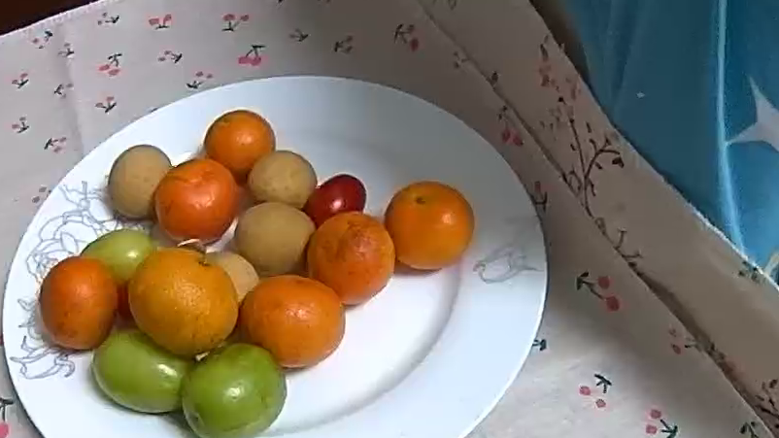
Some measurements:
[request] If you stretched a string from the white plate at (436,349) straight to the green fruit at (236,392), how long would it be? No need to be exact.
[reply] My estimate is 7 cm.
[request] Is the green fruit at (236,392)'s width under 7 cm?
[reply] Yes
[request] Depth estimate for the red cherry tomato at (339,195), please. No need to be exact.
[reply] Approximately 26 cm.
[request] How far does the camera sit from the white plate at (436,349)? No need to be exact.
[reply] Its depth is about 24 cm.
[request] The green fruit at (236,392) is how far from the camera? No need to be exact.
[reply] That's 21 cm.
